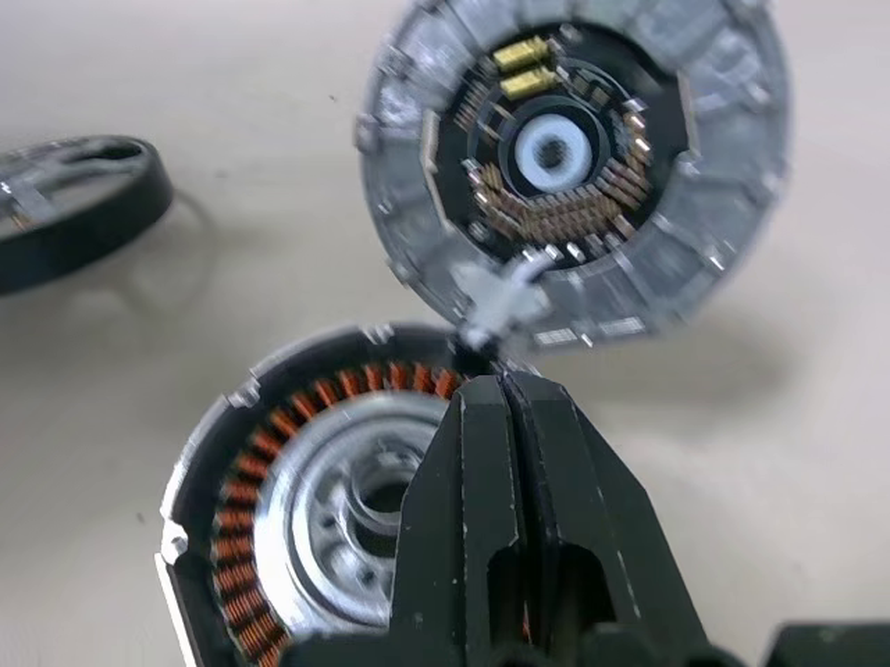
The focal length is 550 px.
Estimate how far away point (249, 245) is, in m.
0.19
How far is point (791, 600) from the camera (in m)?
0.13
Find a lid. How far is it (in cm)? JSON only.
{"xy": [604, 135], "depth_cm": 11.8}
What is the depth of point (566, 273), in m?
0.12
